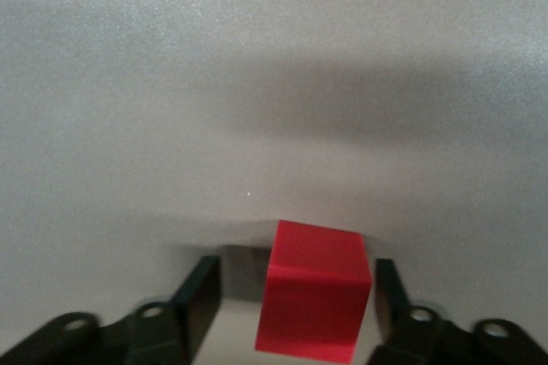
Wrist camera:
Jaw opening for the red cube @ (313, 290) (cm)?
~3.5 centimeters
Compute the depth of the red cube @ (313, 290) in camera coordinates. [cm]
~12.9 centimeters
